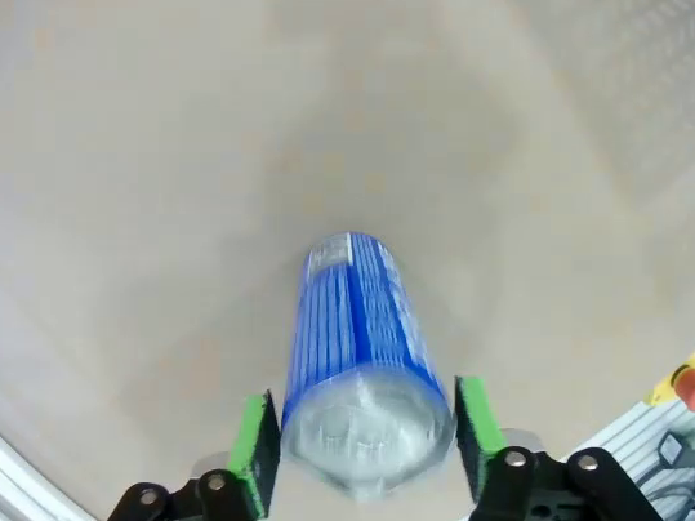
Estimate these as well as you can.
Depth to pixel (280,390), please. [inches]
It's 10.7 inches away.

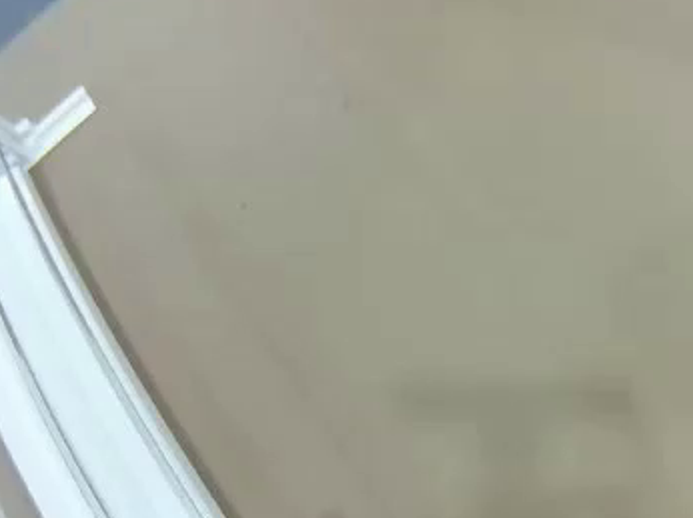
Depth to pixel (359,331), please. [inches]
It's 9.9 inches away.

